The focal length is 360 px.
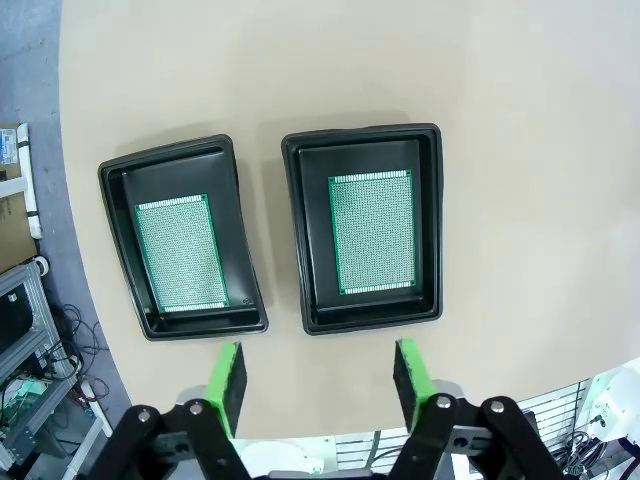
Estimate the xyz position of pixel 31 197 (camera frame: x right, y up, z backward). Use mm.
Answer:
(-1199, 194, -1135)

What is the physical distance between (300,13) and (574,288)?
0.446 meters

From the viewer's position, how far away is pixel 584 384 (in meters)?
0.599

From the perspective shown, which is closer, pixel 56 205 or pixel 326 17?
pixel 326 17

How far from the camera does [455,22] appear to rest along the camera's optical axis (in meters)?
0.289

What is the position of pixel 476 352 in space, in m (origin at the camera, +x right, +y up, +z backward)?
(0.188, -0.131, -0.397)

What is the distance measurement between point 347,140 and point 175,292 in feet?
0.763

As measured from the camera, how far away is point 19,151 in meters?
1.064

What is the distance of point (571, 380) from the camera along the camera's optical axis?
0.426 m

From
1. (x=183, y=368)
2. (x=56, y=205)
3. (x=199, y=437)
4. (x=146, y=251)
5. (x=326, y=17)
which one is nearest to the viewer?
(x=199, y=437)

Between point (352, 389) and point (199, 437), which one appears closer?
point (199, 437)

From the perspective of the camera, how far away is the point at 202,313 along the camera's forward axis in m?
0.364

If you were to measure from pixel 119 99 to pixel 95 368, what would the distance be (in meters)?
1.606

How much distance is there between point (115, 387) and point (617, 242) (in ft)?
6.232

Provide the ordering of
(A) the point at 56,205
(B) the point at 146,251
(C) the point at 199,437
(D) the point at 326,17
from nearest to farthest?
(C) the point at 199,437, (D) the point at 326,17, (B) the point at 146,251, (A) the point at 56,205

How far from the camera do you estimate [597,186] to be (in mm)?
341

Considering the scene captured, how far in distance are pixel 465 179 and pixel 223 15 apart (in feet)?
0.934

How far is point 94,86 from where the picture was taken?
11.52 inches

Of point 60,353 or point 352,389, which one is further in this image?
point 60,353

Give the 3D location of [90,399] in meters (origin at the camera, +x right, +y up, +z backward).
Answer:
(-1.181, -0.793, -1.454)

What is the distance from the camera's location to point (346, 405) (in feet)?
1.348

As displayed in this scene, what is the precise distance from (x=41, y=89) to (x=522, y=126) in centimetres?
159.2

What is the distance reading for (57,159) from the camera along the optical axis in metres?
1.122
